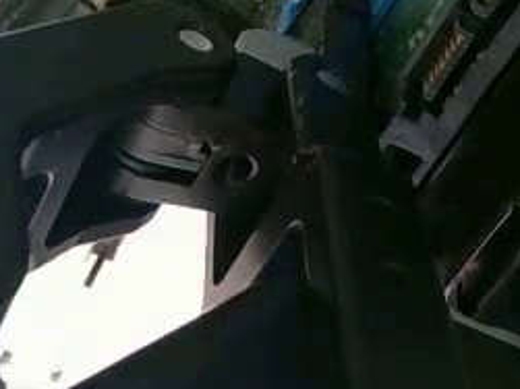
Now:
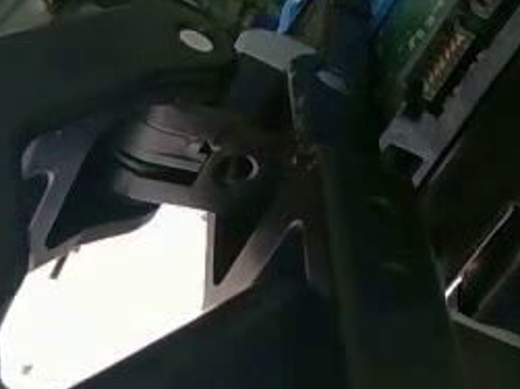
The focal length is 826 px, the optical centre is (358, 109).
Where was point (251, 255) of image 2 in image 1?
on the gripper
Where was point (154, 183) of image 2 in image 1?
on the gripper
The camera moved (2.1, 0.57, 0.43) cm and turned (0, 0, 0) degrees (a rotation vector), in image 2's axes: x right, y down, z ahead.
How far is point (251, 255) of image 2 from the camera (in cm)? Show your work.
In image 1: it moves with the camera, so can't triangulate
Estimated depth ≈ 10.2 cm
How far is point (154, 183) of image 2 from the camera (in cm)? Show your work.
In image 1: it moves with the camera, so can't triangulate
Estimated depth ≈ 10.6 cm
